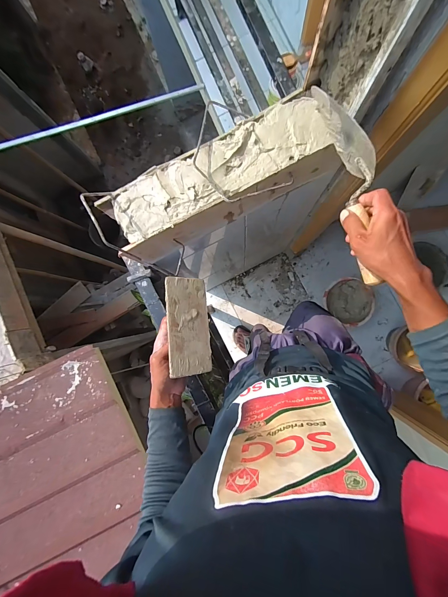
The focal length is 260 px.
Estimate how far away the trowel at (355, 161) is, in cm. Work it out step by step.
Edge pixels: (328, 95), (373, 285)
Actual size: about 31.1 cm
Size in pixels = sqrt((373 - 328)^2 + (285 - 95)^2) = 195 px
Depth = focal length * actual size / size in pixels = 260 * 31.1 / 195 = 41.5 cm
